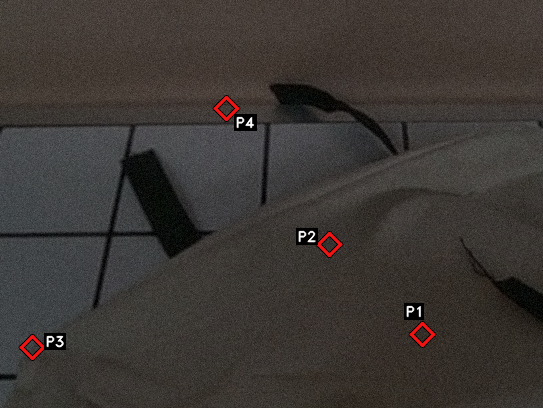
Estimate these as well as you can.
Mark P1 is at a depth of 339 millimetres.
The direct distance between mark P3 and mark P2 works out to 185 millimetres.
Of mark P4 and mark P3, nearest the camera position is mark P3.
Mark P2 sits 390 millimetres from the camera.
